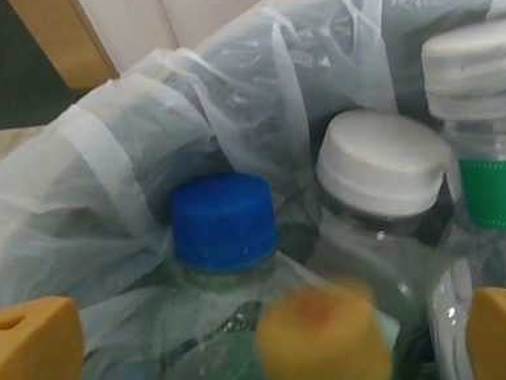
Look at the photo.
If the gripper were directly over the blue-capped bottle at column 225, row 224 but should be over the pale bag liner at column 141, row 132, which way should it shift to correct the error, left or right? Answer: left
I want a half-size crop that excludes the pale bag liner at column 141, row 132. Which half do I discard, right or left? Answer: left
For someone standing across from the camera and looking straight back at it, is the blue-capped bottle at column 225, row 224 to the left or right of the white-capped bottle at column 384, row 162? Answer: right
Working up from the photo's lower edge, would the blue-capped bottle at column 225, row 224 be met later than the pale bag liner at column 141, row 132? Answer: no
